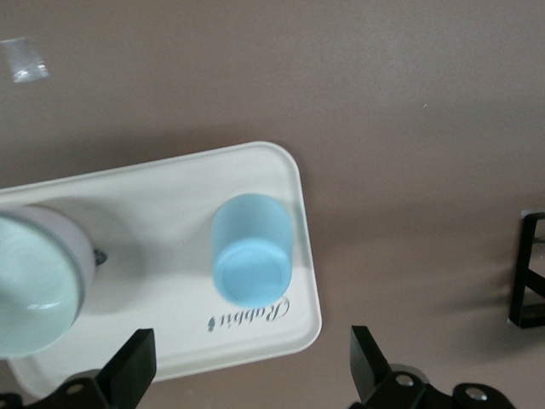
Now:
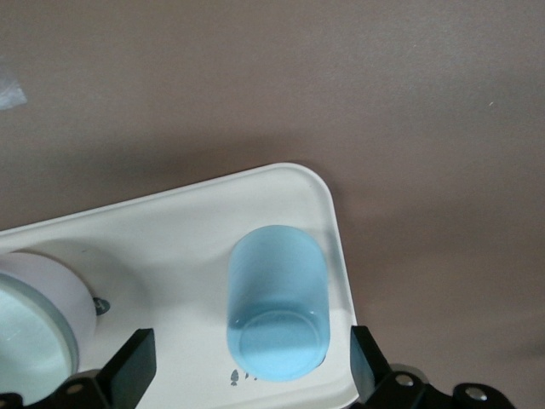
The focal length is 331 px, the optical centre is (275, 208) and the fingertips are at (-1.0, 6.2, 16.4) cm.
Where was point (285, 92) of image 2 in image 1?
[266, 85]
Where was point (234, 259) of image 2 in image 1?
[217, 217]
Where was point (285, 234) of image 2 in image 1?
[260, 200]
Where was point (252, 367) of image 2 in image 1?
[230, 294]
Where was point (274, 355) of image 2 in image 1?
[248, 285]
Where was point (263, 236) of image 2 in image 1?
[242, 200]
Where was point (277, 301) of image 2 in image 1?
[252, 242]
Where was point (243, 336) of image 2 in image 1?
[225, 268]
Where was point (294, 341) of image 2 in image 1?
[264, 276]
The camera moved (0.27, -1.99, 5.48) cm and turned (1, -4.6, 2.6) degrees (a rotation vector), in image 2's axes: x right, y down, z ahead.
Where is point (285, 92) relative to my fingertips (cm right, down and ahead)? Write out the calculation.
In image 1: (266, 85)
Lens distortion: small
With the camera's turn undone = (266, 85) rotated by (-1, 4.6, -2.6) degrees = (287, 91)
Disparity in x = 287 − 285 = 2 px, too small to triangulate
Depth ≈ 22.0 cm
Right of the camera = (x − centre x) × depth / focal length = (285 − 275) × 22.0 / 331 = 0.7 cm
Down from the camera = (y − centre y) × depth / focal length = (92 − 208) × 22.0 / 331 = -7.7 cm
Offset = (right, down, depth) − fingertips = (0.7, -7.7, 22.0) − (-1.0, 6.2, 16.4) = (1.7, -13.9, 5.6) cm
Between the fingers? no
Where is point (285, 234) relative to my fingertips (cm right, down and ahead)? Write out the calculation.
In image 1: (260, 200)
Lens distortion: small
With the camera's turn undone = (260, 200) rotated by (-1, 4.6, -2.6) degrees = (286, 206)
Disparity in y = 206 − 234 = -28 px
Pixels from centre = 206 − 208 = -2 px
Depth = (focal length × move down − pixels from centre × move ahead) / disparity = (331 × (-1.99) − (-2) × 5.48) / (-28) = (-658.69 − (-10.96)) / (-28) = -647.73 / (-28) = 23.1 cm
Right of the camera = (x − centre x) × depth / focal length = (285 − 275) × 23.1 / 331 = 0.7 cm
Down from the camera = (y − centre y) × depth / focal length = (234 − 208) × 23.1 / 331 = 1.8 cm
Offset = (right, down, depth) − fingertips = (0.7, 1.8, 23.1) − (-1.0, 6.2, 16.4) = (1.7, -4.4, 6.7) cm
Between the fingers? no
